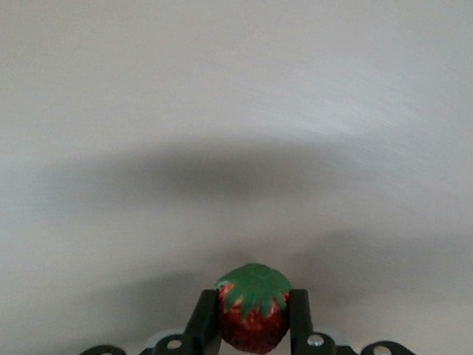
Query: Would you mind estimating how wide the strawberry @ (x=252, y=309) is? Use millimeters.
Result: I'd estimate 25 millimeters.
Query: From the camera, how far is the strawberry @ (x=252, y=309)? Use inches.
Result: Roughly 5.4 inches.
